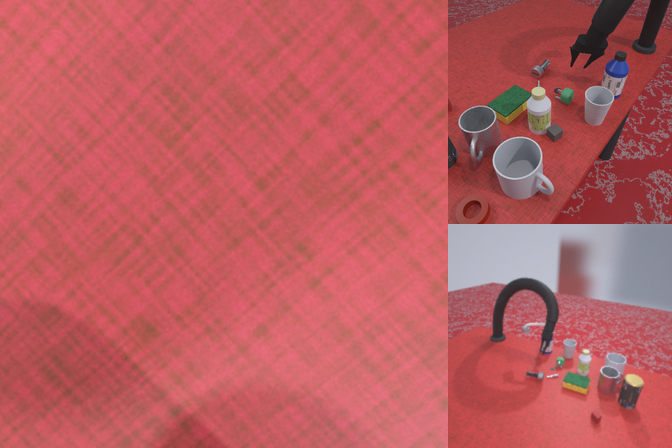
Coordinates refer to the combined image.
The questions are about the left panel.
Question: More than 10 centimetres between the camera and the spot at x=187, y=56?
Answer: Yes.

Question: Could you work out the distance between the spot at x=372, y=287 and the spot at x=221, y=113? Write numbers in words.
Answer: Six centimetres.

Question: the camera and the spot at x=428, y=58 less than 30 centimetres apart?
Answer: Yes.

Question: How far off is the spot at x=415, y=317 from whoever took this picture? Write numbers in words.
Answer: Fifteen centimetres.

